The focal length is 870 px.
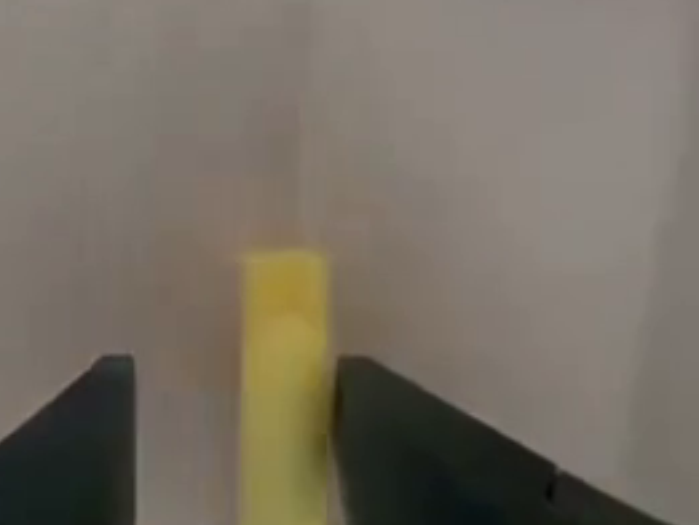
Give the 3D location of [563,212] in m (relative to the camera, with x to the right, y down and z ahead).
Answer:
(0.026, -0.006, 0.119)

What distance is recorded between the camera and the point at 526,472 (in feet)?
0.270

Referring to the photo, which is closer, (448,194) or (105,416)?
(105,416)

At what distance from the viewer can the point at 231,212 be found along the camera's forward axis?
0.113 meters

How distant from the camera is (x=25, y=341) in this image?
0.112 meters

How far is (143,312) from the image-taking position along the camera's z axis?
114 mm

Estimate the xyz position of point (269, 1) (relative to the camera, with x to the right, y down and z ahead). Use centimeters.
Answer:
(-1.0, -3.3, 11.0)

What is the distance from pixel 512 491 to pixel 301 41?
0.199 ft

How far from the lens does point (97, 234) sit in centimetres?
11.1

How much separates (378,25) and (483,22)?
13 millimetres

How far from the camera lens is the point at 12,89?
0.107m

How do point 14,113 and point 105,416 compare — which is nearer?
point 105,416

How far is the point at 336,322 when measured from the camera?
0.117 m

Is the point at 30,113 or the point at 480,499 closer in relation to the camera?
the point at 480,499

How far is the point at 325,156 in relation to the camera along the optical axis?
0.114m

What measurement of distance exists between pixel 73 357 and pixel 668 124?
0.081 m

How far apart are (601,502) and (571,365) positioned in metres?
0.046

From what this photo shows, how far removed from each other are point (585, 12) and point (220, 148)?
0.155ft

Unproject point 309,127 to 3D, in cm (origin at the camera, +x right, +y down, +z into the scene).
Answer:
(-0.6, -1.7, 11.3)

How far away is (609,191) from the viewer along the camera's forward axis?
0.119 m
